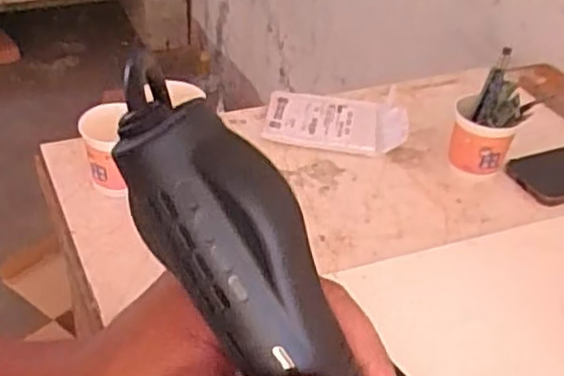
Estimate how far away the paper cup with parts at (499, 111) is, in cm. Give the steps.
Edge pixels: (511, 49), (448, 156)
Physical size: about 13.1 cm
Size in the image = sqrt((511 - 448)^2 + (156 - 49)^2) = 124 px
Focal length: about 720 px
Distance from the camera = focal length * physical size / size in the image = 720 * 13.1 / 124 = 76.1 cm
